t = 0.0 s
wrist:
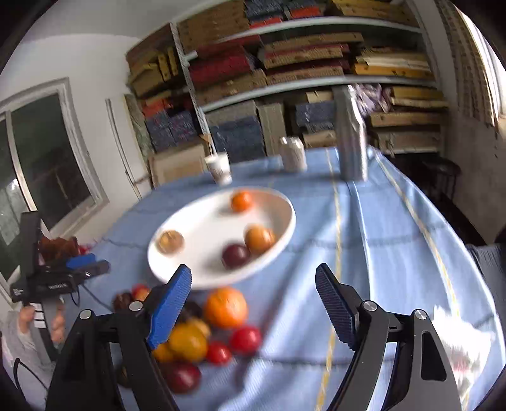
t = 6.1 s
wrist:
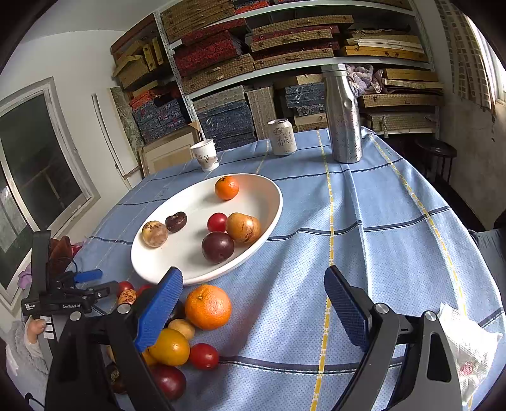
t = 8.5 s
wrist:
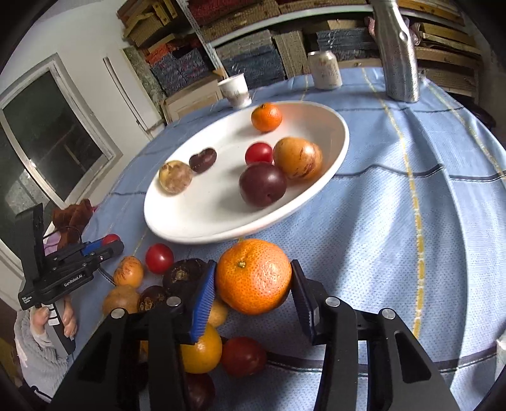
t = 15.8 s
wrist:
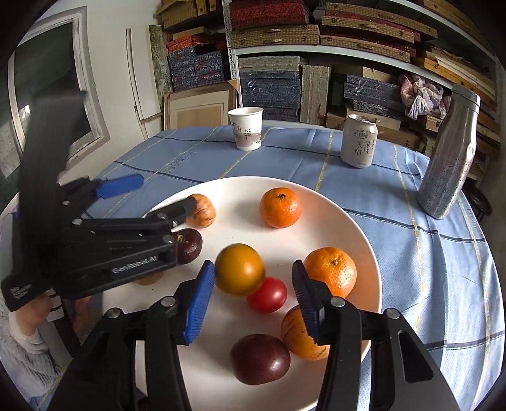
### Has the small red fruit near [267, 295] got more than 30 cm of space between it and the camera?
no

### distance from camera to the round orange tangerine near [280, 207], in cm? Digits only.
19.5

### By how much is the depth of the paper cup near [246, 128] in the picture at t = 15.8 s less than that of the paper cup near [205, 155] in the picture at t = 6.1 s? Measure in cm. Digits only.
16.5

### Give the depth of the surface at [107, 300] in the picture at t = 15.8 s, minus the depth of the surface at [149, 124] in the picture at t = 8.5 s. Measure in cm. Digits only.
-119.6

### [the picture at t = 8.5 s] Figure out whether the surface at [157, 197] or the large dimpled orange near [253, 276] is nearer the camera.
large dimpled orange near [253, 276]

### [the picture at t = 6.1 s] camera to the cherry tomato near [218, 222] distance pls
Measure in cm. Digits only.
26.9

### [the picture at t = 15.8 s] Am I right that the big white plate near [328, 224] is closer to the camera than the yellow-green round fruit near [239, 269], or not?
no

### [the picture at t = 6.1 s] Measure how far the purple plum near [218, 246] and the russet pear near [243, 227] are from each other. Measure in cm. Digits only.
3.7

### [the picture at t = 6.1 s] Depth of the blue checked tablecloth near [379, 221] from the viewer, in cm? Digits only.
22.0

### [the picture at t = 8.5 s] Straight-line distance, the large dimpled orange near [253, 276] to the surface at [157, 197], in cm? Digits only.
18.9

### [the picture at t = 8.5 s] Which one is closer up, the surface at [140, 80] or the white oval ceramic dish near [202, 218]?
white oval ceramic dish near [202, 218]

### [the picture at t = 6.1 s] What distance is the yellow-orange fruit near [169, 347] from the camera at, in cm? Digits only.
12.3

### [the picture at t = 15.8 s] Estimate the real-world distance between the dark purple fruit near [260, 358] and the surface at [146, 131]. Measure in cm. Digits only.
162.4

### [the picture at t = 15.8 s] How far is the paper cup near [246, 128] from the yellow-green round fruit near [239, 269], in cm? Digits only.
31.5

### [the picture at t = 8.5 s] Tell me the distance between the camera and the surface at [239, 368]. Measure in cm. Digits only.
8.3

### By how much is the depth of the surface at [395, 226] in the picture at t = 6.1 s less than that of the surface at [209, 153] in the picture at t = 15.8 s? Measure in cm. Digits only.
20.0

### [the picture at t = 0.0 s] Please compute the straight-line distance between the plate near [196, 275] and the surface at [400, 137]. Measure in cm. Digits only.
140.6

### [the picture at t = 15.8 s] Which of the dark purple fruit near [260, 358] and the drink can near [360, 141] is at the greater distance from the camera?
drink can

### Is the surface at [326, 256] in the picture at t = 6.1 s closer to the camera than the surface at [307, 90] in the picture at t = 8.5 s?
yes

